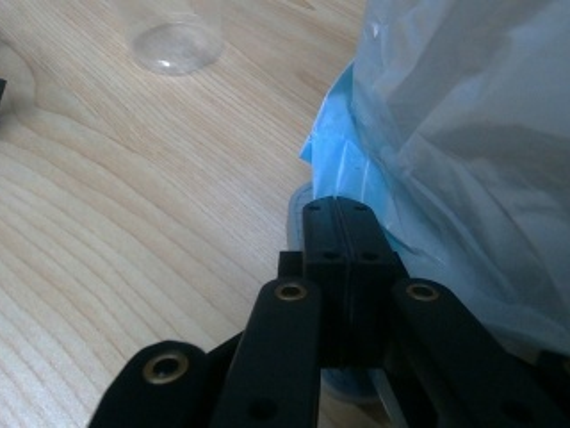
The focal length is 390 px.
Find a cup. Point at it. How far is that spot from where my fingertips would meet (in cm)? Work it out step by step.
Where the fingertips would meet: at (325, 236), depth ≈ 11.2 cm
Cup: at (173, 27), depth ≈ 21.9 cm
Forward = object depth − fingertip depth = 21.9 − 11.2 = 10.7 cm
Right of the fingertips ≈ -7.8 cm
Down from the fingertips ≈ -11.2 cm
Straight-line distance = √(forward² + right² + down²) = √(10.7² + (-7.8)² + (-11.2)²) = 17.3 cm
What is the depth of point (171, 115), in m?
0.18
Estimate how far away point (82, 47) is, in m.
0.21
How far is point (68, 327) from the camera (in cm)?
12.7
